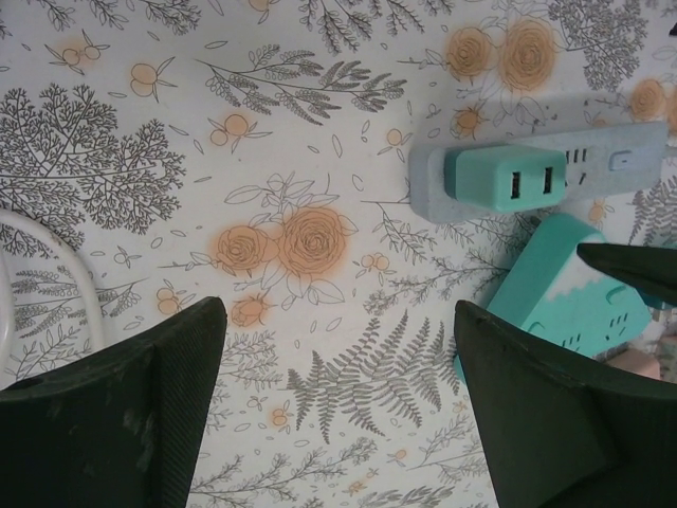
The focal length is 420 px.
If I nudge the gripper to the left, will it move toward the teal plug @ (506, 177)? No
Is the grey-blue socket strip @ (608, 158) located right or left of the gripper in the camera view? right
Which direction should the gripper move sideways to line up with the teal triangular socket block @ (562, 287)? right
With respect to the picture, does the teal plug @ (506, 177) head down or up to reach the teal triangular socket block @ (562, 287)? down
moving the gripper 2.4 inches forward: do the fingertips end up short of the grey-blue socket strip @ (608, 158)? Yes
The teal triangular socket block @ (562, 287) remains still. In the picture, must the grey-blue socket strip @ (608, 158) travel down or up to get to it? down
